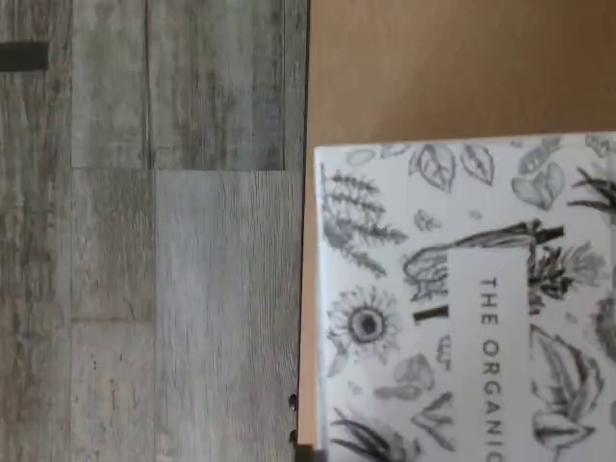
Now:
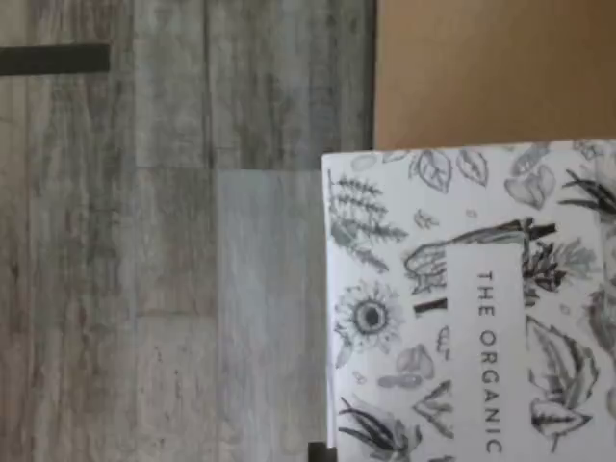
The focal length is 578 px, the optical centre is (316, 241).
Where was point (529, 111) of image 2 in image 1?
[465, 105]
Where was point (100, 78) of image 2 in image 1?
[37, 76]
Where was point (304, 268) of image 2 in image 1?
[247, 272]
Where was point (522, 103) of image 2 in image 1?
[457, 97]
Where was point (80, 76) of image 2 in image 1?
[17, 74]
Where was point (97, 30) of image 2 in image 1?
[35, 27]
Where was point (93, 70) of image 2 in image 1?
[31, 69]
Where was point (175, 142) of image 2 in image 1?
[113, 142]
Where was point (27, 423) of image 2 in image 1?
out of view
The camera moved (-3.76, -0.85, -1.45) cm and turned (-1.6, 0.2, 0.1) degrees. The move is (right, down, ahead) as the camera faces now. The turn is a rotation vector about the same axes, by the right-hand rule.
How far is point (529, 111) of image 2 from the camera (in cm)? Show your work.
Match in image 1: (465, 105)
Lens distortion: small
Without the rotation = (465, 105) rotated by (1.6, -0.2, -0.1) degrees = (464, 88)
Parallax in x = 464 - 529 = -65 px
Pixels from centre = 464 - 316 = 148 px
Depth = (focal length · move right - pixels from centre · move ahead) / parallax = (578 · (-3.76) - 148 · (-1.45)) / (-65) = (-2173.28 - (-214.6)) / (-65) = -1958.68 / (-65) = 30.1 cm
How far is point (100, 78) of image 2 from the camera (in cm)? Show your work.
Match in image 1: (37, 76)
Lens distortion: small
Without the rotation = (37, 76) rotated by (1.6, -0.2, -0.1) degrees = (32, 59)
Parallax in x = 32 - 100 = -68 px
Pixels from centre = 32 - 316 = -284 px
Depth = (focal length · move right - pixels from centre · move ahead) / parallax = (578 · (-3.76) - (-284) · (-1.45)) / (-68) = (-2173.28 - 411.8) / (-68) = -2585.08 / (-68) = 38.0 cm
